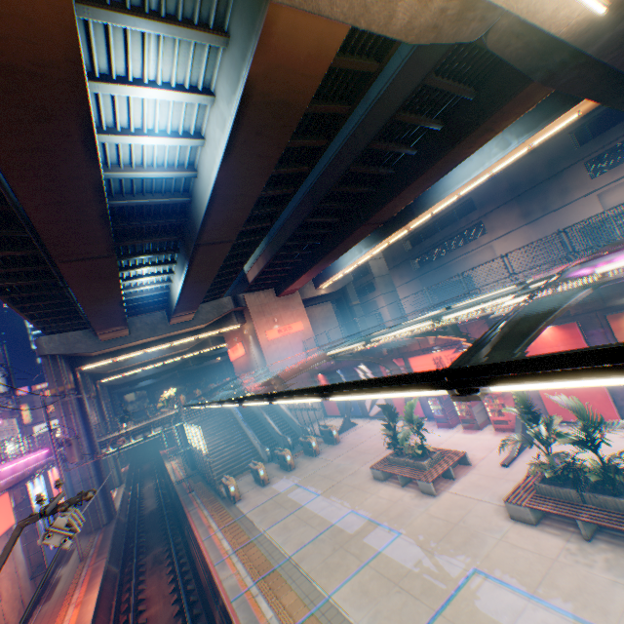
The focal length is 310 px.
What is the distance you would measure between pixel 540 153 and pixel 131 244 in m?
35.6

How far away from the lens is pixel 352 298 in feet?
133

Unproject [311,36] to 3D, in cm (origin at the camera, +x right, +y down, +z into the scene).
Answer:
(-1, -629, 712)

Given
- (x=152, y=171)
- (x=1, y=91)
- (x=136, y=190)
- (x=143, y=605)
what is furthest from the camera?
(x=143, y=605)

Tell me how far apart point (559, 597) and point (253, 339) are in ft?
97.0

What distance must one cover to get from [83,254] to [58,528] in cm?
1075

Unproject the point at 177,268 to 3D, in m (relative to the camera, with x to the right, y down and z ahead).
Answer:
(-8.57, -2.77, 19.94)

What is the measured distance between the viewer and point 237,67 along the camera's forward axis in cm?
781

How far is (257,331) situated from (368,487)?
20.3m

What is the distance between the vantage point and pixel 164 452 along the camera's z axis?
4812cm

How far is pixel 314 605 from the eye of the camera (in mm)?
9352

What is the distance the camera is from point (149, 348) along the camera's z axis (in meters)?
29.3

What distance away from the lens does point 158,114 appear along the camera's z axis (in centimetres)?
938

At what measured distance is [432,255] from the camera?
141 feet

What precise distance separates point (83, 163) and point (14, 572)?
18.1 metres

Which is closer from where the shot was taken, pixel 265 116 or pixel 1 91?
pixel 1 91

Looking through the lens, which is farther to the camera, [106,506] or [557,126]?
[106,506]

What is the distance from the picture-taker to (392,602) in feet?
27.9

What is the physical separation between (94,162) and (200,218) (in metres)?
5.13

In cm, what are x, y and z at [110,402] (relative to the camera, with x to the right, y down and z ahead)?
(-3581, 1604, 5550)

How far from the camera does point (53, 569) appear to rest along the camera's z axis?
1805cm

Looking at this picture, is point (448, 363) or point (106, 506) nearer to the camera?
point (448, 363)

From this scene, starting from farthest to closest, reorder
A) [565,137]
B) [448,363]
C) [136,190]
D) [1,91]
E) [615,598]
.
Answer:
1. [565,137]
2. [136,190]
3. [615,598]
4. [1,91]
5. [448,363]
